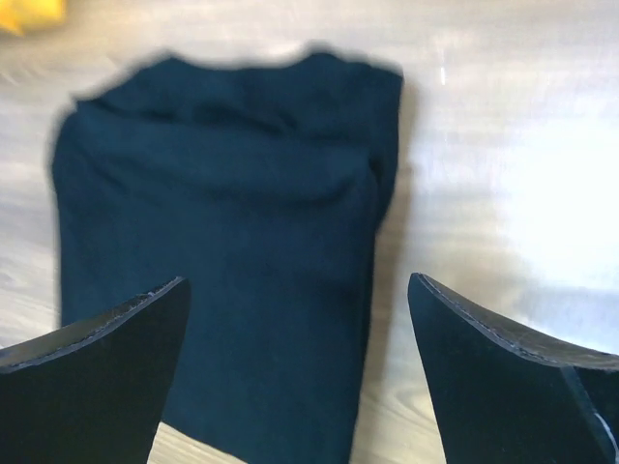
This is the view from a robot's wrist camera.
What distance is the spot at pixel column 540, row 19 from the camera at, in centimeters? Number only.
18.8
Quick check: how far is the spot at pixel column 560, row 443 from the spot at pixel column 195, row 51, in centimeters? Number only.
30.3
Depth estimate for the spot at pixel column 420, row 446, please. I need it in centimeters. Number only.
22.5
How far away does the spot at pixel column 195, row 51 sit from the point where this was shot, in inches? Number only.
11.0
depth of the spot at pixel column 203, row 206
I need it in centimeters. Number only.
26.1
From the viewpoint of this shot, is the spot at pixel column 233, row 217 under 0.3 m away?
yes
